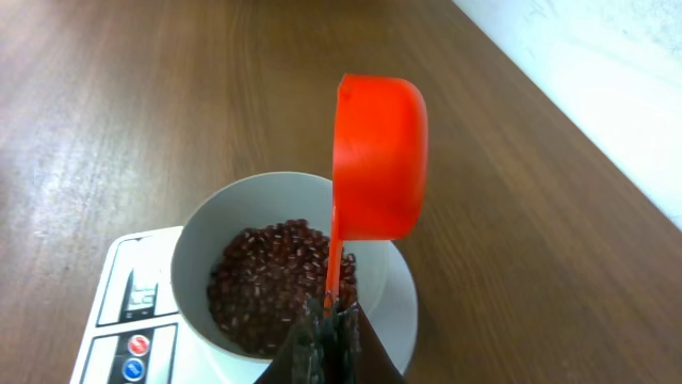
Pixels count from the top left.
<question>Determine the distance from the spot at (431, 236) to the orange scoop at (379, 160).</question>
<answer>Roughly 0.237 m.</answer>
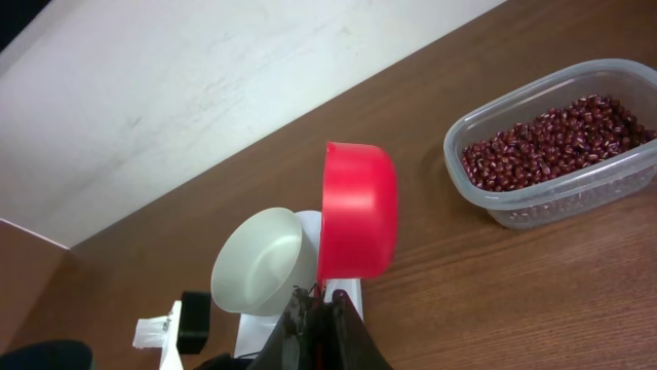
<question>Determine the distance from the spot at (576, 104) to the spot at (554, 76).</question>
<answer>Roughly 0.033 m.</answer>
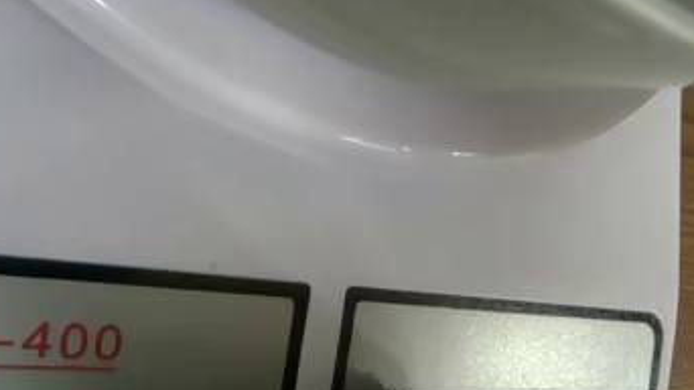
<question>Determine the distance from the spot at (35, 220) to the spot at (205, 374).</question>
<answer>Roughly 0.028 m.</answer>
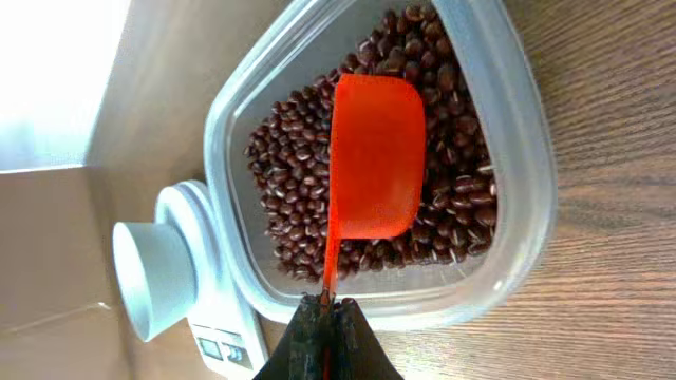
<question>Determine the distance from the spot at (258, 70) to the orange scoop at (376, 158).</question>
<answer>Roughly 0.085 m.</answer>
